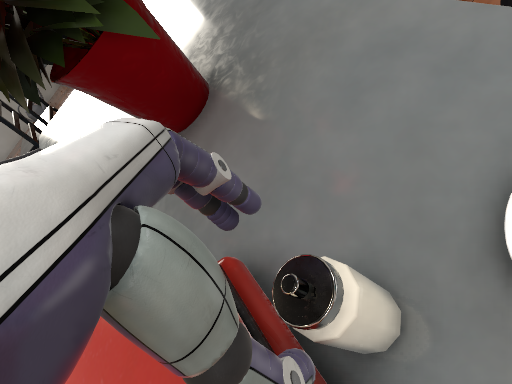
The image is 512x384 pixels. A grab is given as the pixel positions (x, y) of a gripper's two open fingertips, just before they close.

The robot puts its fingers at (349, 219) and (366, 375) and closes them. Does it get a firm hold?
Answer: No

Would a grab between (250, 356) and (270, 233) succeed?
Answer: No

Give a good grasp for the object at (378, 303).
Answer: [[299, 349], [336, 246]]

